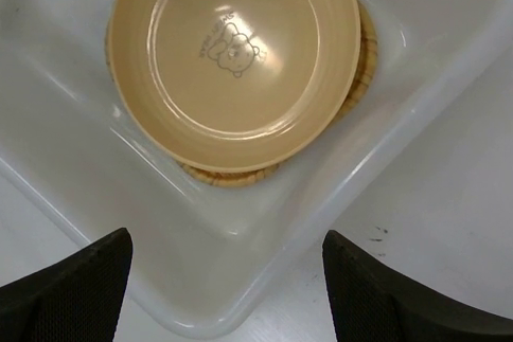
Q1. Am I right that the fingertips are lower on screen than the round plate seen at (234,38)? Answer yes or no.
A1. Yes.

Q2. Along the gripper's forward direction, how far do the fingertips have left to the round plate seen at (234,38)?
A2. About 23 centimetres, forward only.

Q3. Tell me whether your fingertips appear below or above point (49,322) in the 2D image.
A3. In the 2D image, the fingertips are above point (49,322).

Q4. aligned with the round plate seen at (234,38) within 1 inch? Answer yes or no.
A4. No

